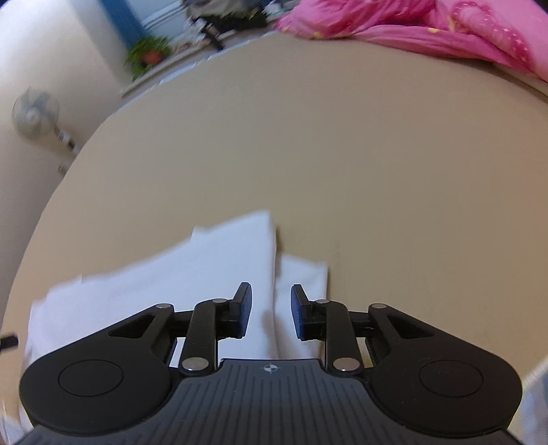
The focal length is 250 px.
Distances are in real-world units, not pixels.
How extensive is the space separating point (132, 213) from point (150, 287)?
0.649 ft

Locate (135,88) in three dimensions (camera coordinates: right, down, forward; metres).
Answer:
(-1.091, -1.114, 1.596)

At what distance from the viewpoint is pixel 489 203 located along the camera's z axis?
0.212 m

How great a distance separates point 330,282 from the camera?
229mm

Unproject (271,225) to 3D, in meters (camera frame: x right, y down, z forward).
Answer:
(-0.003, -0.004, 0.270)

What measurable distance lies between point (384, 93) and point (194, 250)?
420 mm

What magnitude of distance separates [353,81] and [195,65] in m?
1.078

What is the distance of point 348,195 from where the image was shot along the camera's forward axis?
11.14 inches

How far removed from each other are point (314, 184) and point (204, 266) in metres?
0.162

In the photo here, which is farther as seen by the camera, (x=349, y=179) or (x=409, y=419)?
(x=349, y=179)

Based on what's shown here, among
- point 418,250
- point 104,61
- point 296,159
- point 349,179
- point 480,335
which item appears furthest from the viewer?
point 104,61

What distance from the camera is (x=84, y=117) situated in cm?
157.7

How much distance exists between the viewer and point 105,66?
4.531 feet

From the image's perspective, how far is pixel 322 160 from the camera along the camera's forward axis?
332 mm

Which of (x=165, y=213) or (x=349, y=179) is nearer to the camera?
(x=349, y=179)

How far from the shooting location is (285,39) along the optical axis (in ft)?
2.976

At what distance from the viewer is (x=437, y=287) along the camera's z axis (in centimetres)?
19.0

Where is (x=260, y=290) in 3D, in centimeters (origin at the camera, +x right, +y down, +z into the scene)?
(-1.0, 4.9, 20.1)

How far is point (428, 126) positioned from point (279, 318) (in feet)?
1.120

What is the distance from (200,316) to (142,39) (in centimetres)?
257.7

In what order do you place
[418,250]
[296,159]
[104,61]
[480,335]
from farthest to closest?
[104,61] > [296,159] > [418,250] > [480,335]

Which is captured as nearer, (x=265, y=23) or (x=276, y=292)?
(x=276, y=292)

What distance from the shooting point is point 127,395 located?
1.63 inches
